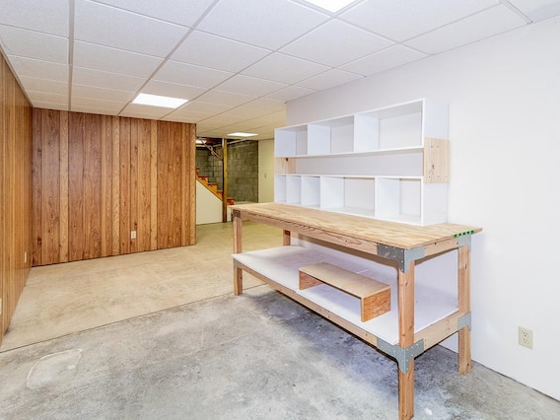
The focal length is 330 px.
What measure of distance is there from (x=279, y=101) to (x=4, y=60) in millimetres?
2587

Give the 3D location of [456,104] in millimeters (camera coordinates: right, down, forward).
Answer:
(1252, -749, 2301)

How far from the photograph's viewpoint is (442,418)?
5.71 ft

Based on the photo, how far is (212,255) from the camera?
17.4ft

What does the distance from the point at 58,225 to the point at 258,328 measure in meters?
3.79

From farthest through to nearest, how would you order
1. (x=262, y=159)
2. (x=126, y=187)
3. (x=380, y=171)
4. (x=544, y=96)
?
(x=262, y=159)
(x=126, y=187)
(x=380, y=171)
(x=544, y=96)

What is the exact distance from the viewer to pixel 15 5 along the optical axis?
71.8 inches

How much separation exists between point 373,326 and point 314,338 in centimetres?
84

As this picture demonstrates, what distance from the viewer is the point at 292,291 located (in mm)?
2540

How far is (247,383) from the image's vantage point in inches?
81.7

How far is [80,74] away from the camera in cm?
300

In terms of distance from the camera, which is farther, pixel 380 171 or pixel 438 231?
pixel 380 171

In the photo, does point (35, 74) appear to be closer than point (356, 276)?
No

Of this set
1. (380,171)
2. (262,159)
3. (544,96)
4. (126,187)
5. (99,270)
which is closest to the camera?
(544,96)

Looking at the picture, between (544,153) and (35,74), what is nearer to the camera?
(544,153)

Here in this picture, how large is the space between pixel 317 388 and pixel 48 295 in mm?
3183

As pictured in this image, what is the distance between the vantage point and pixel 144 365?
2280 mm

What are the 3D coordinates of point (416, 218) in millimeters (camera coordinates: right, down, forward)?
(1027, 63, 2451)

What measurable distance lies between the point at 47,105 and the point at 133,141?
121 centimetres

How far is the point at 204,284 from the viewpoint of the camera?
3923mm

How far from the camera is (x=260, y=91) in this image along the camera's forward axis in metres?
3.54

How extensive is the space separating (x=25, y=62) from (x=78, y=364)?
7.94 ft

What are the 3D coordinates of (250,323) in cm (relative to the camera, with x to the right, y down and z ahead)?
(-25, 100, 289)
